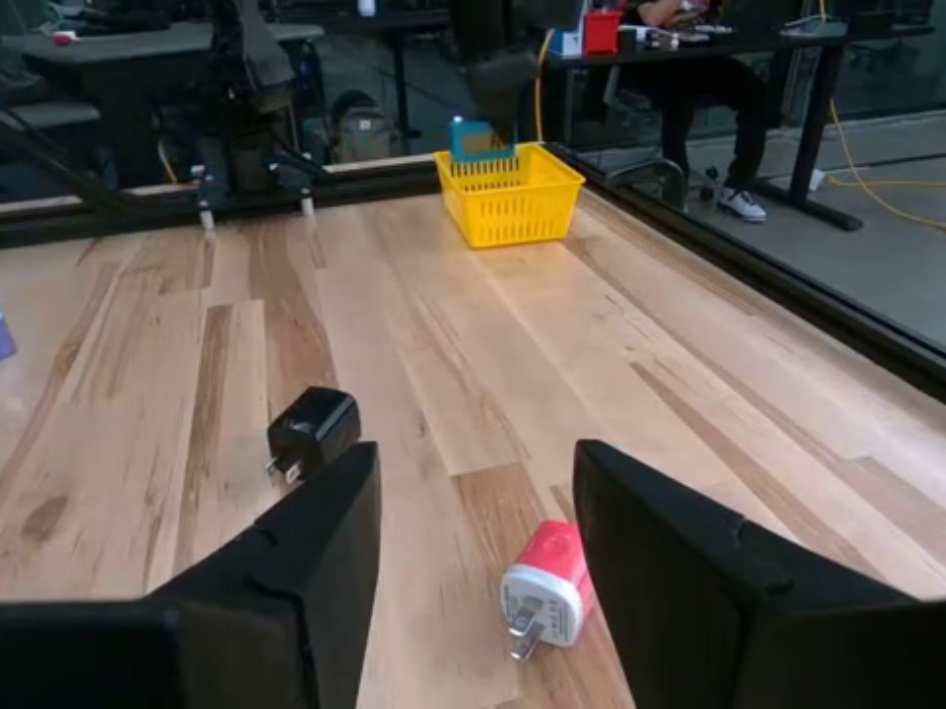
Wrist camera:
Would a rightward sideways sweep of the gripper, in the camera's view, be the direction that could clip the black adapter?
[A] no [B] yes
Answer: [A] no
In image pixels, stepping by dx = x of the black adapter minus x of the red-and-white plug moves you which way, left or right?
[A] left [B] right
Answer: [A] left
